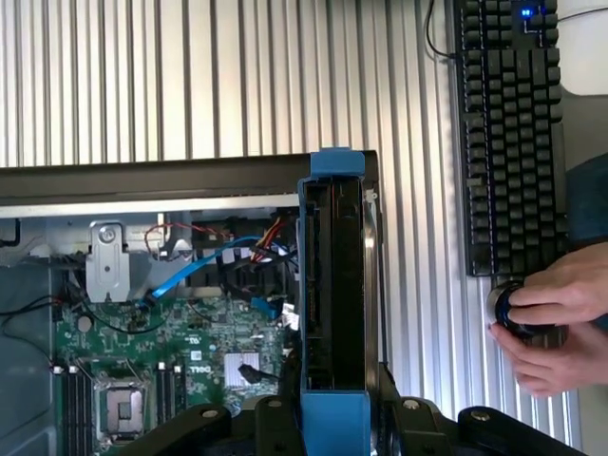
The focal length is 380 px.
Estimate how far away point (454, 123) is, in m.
0.507
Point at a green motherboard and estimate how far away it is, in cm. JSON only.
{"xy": [123, 384], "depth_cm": 48.2}
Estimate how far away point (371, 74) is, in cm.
51.3
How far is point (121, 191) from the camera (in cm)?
34.2
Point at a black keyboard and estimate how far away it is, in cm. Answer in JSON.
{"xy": [507, 56], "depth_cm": 47.2}
